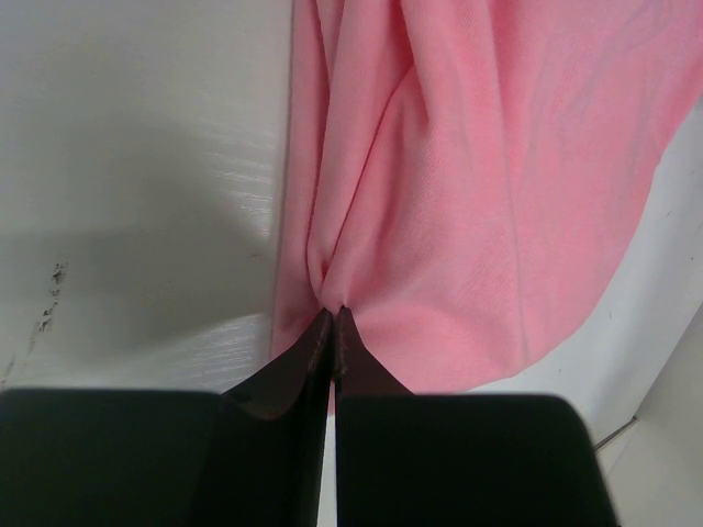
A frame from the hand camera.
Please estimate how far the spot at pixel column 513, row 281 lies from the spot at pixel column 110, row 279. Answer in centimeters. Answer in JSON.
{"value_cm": 15.0}
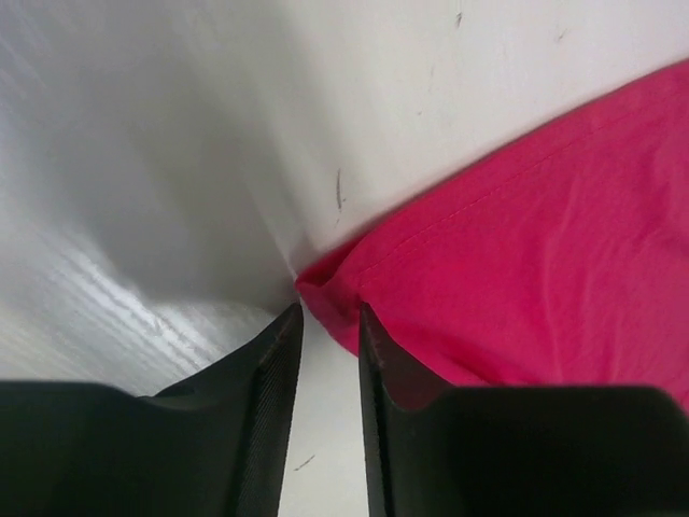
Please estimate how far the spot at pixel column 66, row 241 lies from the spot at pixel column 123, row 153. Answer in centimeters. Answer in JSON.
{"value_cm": 2.7}
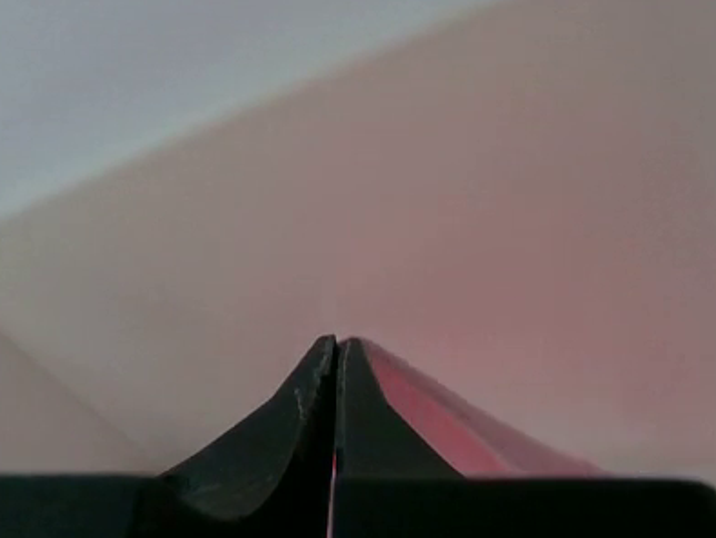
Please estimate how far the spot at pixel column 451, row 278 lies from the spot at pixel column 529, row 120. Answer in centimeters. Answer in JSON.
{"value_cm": 16.0}
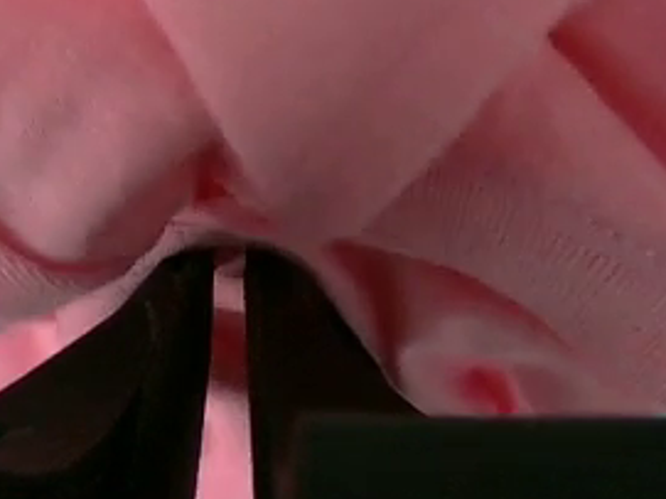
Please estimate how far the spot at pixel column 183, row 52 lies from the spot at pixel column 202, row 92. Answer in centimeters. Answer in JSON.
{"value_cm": 0.5}
